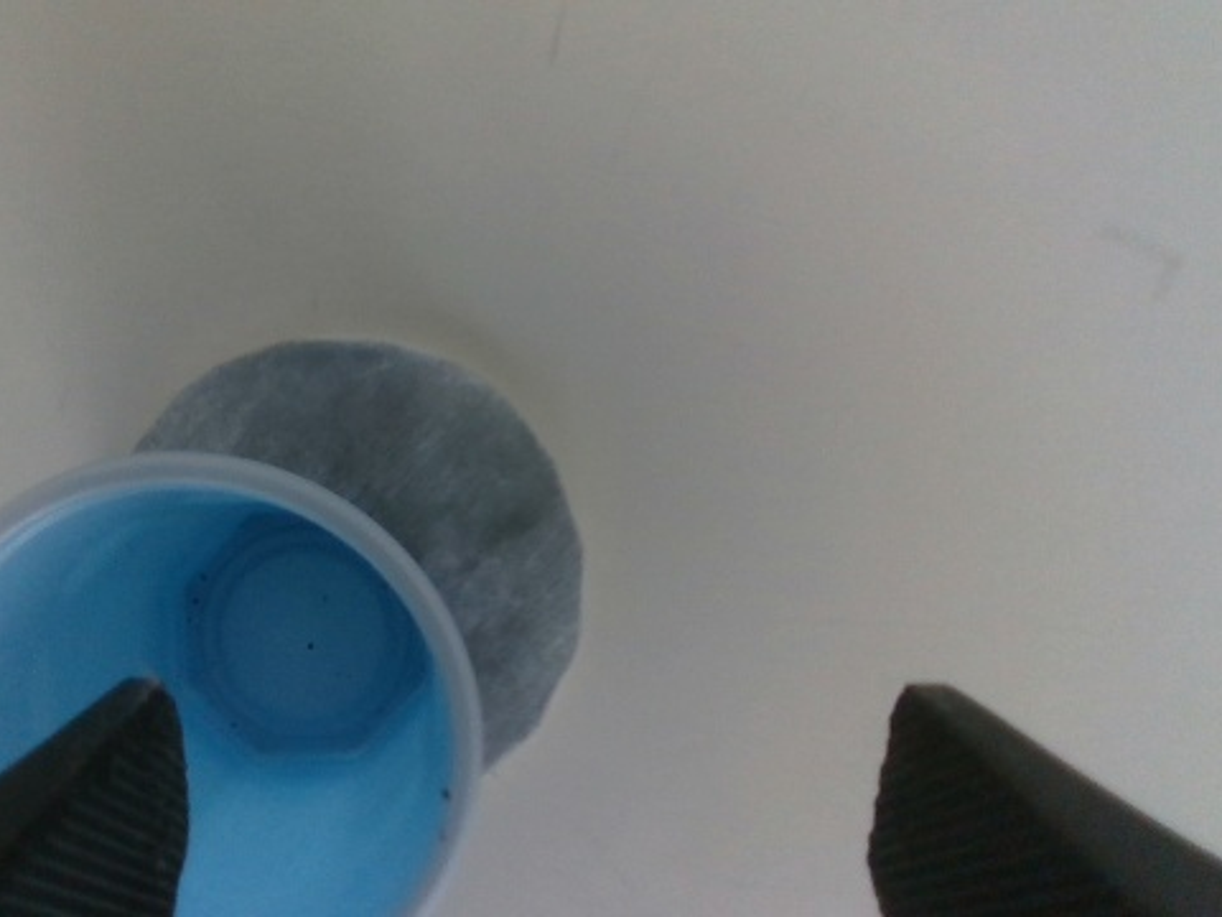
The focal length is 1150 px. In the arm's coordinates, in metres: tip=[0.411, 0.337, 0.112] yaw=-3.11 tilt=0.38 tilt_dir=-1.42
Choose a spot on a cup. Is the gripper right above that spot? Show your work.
Cup: at (329, 762)
Going straight down, the gripper lands at: (523, 660)
Error right in the image ≈ -0.035 m
Error up in the image ≈ -0.019 m
Image right, in the arm's axes = (cos(yaw), sin(yaw)) = (cos(-3.11), sin(-3.11)) = (-1.000, -0.032)
Image up, in the arm's axes = (-sin(yaw), cos(yaw)) = (0.032, -1.000)
Move = error right * image right + error up * image up = -0.035 * (-1.000, -0.032) + (-0.019) * (0.032, -1.000) = (0.034, 0.020) m
Target = tip + move = (0.411, 0.337) + (0.034, 0.020) = (0.445, 0.357) m
Distance to move = sqrt(0.034^2 + 0.020^2) = 0.039 m
Lined up (within 0.02 m)? 0.039 >= 0.02, so no
